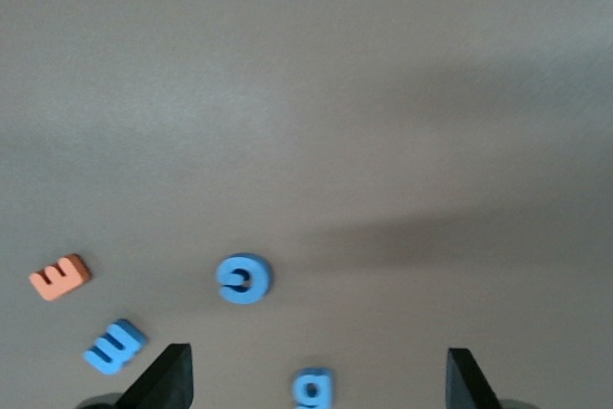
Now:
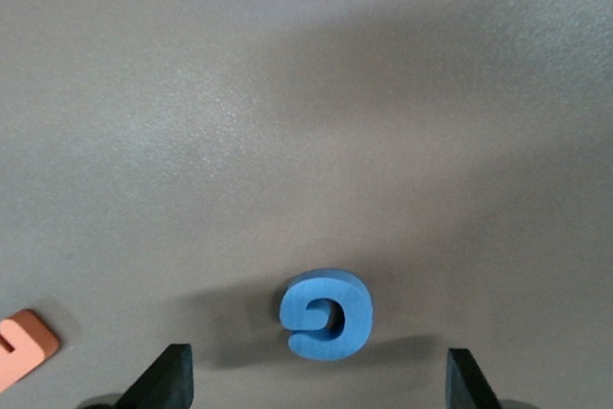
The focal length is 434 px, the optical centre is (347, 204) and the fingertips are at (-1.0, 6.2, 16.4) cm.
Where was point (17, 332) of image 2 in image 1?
[68, 266]
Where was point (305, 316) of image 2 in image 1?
[230, 277]
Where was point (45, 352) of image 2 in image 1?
[82, 280]
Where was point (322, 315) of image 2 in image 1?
[239, 278]
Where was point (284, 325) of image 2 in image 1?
[218, 281]
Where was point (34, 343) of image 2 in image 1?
[77, 273]
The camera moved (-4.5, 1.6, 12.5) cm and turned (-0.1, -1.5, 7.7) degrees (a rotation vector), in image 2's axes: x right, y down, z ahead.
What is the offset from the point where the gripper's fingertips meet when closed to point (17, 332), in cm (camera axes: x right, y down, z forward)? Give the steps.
Match in image 1: (68, 266)
Lens distortion: small
Without the rotation = (68, 266) rotated by (0.1, 1.5, -7.7) degrees = (94, 300)
Parallax in x = 94 − 17 = 77 px
Pixels from centre = 94 − 347 = -253 px
Depth = (focal length × move right − pixels from centre × move ahead) / parallax = (434 × (-4.5) − (-253) × 12.5) / 77 = (-1953 − (-3162.5)) / 77 = 1209.5 / 77 = 15.7 cm
Right of the camera ≈ -12.1 cm
Down from the camera ≈ 4.7 cm
From the fingertips = (right, down, depth) − fingertips = (-12.1, 4.7, 15.7) − (-1.0, 6.2, 16.4) = (-11.1, -1.5, -0.7) cm
Would closing now pinch that exact spot? no
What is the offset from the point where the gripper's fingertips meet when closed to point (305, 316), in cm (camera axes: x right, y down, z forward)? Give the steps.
Match in image 1: (230, 277)
Lens distortion: small
Without the rotation = (230, 277) rotated by (0.1, 1.5, -7.7) degrees = (253, 290)
Parallax in x = 253 − 305 = -52 px
Pixels from centre = 253 − 347 = -94 px
Depth = (focal length × move right − pixels from centre × move ahead) / parallax = (434 × (-4.5) − (-94) × 12.5) / (-52) = (-1953 − (-1175)) / (-52) = -778 / (-52) = 15.0 cm
Right of the camera = (x − centre x) × depth / focal length = (305 − 347) × 15.0 / 434 = -1.5 cm
Down from the camera = (y − centre y) × depth / focal length = (316 − 204) × 15.0 / 434 = 3.9 cm
From the fingertips = (right, down, depth) − fingertips = (-1.5, 3.9, 15.0) − (-1.0, 6.2, 16.4) = (-0.5, -2.3, -1.4) cm
Would closing now pinch that exact spot? no
